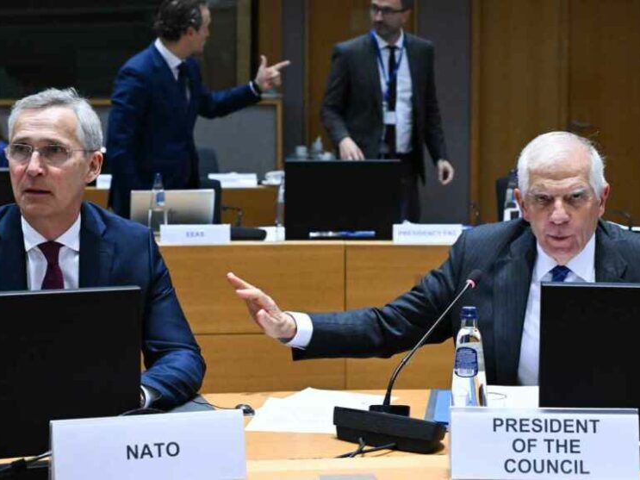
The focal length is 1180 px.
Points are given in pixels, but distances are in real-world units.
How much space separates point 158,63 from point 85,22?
3.86 meters

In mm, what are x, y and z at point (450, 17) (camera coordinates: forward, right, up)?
(8783, 965, 1649)

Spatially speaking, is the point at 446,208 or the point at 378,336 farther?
the point at 446,208

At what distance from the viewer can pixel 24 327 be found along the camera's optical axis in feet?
5.58

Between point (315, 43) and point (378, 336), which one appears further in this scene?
point (315, 43)

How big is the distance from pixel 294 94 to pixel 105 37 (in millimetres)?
1469

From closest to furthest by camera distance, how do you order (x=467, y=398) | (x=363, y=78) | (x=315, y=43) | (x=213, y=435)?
(x=213, y=435) < (x=467, y=398) < (x=363, y=78) < (x=315, y=43)

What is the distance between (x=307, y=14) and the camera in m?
8.74

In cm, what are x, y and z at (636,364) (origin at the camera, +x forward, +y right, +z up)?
(179, 48, -19)

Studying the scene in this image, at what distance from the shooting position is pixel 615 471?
171 centimetres

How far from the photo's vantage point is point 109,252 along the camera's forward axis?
2528 millimetres

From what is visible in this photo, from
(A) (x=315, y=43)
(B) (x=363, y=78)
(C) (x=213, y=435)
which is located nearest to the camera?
(C) (x=213, y=435)

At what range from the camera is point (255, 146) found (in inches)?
336

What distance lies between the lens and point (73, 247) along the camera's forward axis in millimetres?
2540

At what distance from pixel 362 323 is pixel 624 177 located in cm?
682

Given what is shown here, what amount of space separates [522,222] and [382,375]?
1744 millimetres

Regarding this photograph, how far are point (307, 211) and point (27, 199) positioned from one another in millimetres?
2017

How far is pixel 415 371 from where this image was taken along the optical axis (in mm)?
4288

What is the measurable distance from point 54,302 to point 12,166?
2.80 feet

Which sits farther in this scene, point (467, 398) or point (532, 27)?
point (532, 27)

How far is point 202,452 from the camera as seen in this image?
1679 millimetres

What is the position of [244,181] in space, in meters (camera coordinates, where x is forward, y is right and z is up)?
(7.26, -0.47, 0.36)

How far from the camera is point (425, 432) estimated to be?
2.15 meters
